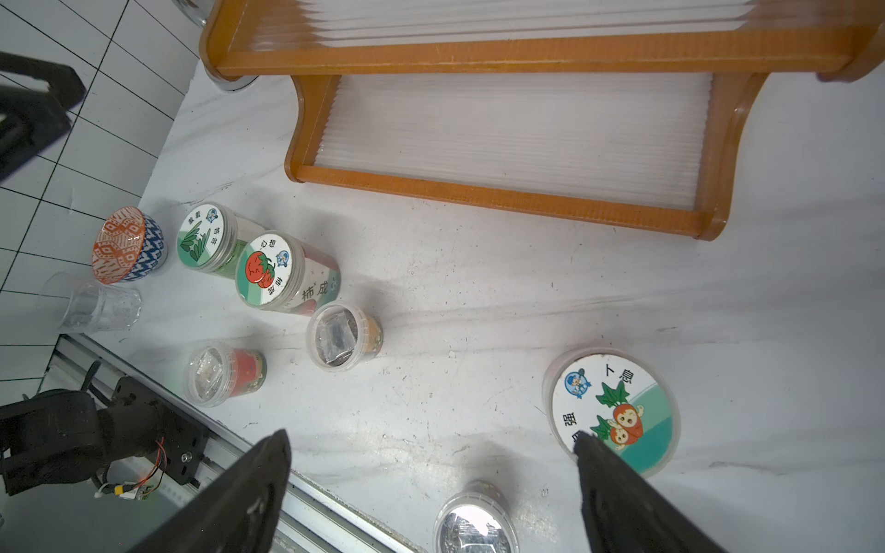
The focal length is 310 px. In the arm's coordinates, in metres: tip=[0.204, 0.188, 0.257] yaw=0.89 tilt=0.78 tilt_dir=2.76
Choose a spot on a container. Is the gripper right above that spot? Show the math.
Container: at (287, 279)
Where the gripper would land: (497, 394)
Gap right in the image ≈ -0.205 m
Gap up in the image ≈ 0.107 m
Image right, in the arm's axes = (cos(yaw), sin(yaw)) = (cos(0.89), sin(0.89)) = (0.629, 0.777)
Image up, in the arm's axes = (-sin(yaw), cos(yaw)) = (-0.777, 0.629)
Move = gap right × image right + gap up × image up = -0.205 × (0.629, 0.777) + 0.107 × (-0.777, 0.629) = (-0.212, -0.092) m
Target = tip + move = (0.204, 0.188) + (-0.212, -0.092) = (-0.008, 0.096) m
Length of the move = √((-0.212)² + (-0.092)²) = 0.231 m
Lined up (within 0.02 m)? 0.231 ≥ 0.02, so no
